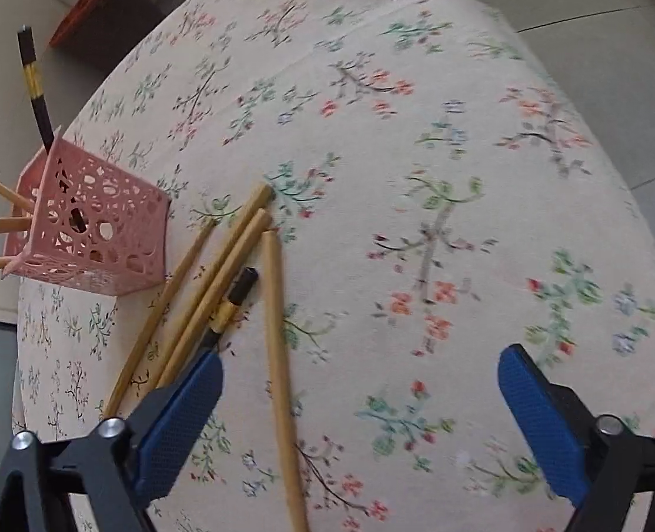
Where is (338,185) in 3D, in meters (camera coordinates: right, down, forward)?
(0.006, -0.041, 0.182)

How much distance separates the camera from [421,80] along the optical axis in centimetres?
17.4

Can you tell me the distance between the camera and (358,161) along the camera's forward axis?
0.591 ft

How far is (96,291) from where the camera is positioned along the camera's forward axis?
0.229 m

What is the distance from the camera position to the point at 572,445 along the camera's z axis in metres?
0.060

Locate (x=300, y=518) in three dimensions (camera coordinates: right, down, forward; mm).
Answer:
(-17, 131, 155)

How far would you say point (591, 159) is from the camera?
0.428 ft

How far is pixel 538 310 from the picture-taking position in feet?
0.433

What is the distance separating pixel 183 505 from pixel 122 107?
348 mm

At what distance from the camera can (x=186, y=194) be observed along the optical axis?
23.1 centimetres

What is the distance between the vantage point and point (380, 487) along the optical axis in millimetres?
145

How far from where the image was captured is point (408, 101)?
0.574 feet

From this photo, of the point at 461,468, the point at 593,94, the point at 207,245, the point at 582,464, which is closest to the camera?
the point at 582,464

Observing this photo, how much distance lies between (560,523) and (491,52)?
9.53 inches

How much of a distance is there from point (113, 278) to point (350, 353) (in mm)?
152

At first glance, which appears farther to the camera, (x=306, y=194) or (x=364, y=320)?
(x=306, y=194)

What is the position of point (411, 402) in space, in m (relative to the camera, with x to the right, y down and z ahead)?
(0.036, 0.060, 0.148)

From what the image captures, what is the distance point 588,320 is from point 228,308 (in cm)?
17.5

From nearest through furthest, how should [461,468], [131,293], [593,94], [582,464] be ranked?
[582,464], [461,468], [131,293], [593,94]

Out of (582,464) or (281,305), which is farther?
(281,305)

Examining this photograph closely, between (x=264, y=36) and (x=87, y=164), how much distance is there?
0.161 m

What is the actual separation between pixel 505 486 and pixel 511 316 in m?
0.077

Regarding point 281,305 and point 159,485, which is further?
point 281,305
